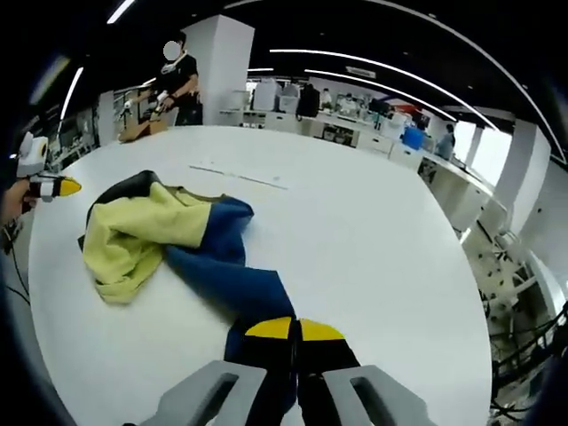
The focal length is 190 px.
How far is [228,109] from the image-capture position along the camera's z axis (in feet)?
7.156

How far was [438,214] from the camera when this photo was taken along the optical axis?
405mm

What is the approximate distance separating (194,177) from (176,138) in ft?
1.786

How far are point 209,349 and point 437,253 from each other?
367 mm

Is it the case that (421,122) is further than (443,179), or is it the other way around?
(421,122)

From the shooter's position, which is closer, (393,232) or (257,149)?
(393,232)

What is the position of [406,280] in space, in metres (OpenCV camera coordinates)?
(0.150, 0.067, 0.208)

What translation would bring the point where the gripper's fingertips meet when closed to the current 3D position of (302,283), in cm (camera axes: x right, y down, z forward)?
(0.1, 0.4, 7.6)

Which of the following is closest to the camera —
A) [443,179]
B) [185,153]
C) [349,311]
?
[349,311]

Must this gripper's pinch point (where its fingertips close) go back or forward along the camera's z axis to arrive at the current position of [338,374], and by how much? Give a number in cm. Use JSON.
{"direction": "back", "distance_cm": 7.5}

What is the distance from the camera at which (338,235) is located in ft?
0.922

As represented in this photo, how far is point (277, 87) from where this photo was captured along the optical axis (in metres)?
1.846

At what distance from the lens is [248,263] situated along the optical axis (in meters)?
0.225

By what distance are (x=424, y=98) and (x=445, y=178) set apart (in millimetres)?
3561

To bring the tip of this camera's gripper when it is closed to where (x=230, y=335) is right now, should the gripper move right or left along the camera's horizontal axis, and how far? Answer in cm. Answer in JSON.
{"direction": "left", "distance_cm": 6.3}

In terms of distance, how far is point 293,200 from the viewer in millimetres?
354

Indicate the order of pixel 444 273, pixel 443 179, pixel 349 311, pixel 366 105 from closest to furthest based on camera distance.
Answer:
pixel 349 311 → pixel 444 273 → pixel 443 179 → pixel 366 105

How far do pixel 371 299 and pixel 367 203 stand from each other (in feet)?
0.821

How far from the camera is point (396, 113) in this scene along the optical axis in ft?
5.163

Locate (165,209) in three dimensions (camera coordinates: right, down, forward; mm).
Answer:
(-146, -25, 183)

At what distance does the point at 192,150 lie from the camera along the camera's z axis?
1.822ft

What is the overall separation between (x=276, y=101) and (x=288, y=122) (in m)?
0.379

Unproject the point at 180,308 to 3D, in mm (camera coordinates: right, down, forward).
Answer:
(-110, 78, 152)

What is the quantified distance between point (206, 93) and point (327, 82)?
4159 millimetres

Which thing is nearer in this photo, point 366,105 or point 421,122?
point 421,122

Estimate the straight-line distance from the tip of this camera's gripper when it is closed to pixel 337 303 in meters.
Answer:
0.067

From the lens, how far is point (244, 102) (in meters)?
2.075
